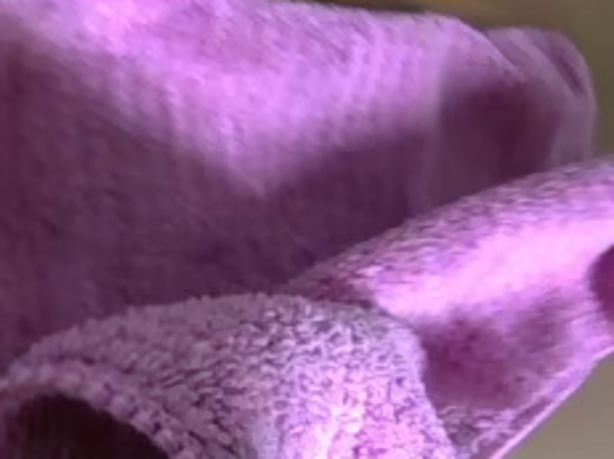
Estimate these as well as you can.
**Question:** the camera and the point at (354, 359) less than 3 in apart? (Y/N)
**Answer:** N

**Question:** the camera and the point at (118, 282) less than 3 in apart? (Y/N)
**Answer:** N

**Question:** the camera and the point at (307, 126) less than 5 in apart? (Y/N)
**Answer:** N

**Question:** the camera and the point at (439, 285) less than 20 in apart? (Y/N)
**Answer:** Y

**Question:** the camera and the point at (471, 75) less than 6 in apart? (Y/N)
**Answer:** N

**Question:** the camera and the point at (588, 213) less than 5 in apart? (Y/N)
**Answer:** N

